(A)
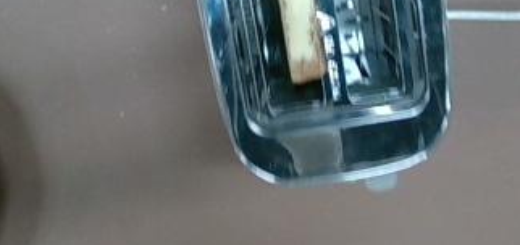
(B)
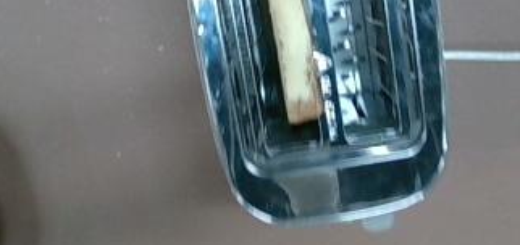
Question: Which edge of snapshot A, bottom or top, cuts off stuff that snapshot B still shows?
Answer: top

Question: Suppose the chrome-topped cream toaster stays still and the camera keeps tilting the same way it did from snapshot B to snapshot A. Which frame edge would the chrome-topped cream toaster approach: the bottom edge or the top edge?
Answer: the top edge

